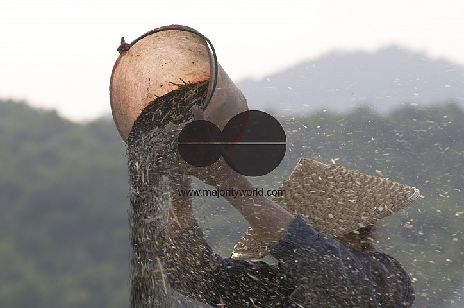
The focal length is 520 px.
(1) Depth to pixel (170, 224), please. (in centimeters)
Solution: approx. 104 centimeters
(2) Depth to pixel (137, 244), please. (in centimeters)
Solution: approx. 104 centimeters
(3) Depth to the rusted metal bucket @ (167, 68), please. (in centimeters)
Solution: approx. 120 centimeters
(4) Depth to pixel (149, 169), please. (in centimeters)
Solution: approx. 99 centimeters
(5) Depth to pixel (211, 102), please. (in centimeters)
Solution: approx. 96 centimeters
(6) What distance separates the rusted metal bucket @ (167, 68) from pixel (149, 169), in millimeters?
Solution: approx. 306 millimeters
